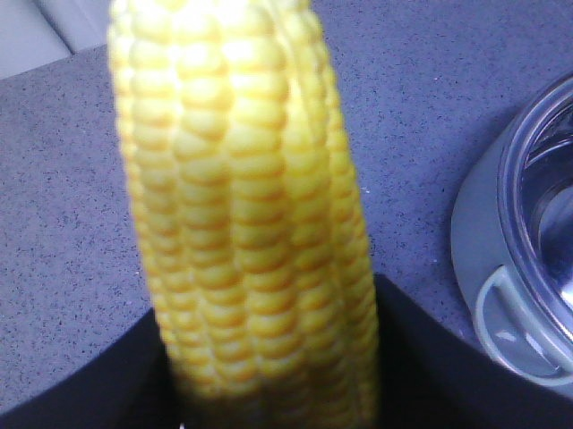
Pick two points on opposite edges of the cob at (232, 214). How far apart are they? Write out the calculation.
Physical size ≈ 4.2 cm
Opposite edges: (136, 231), (358, 193)
Size in pixels = sqrt((358 - 136)^2 + (231 - 193)^2) = 225 px
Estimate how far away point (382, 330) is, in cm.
9.5
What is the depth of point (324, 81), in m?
0.078
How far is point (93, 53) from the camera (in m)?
0.532
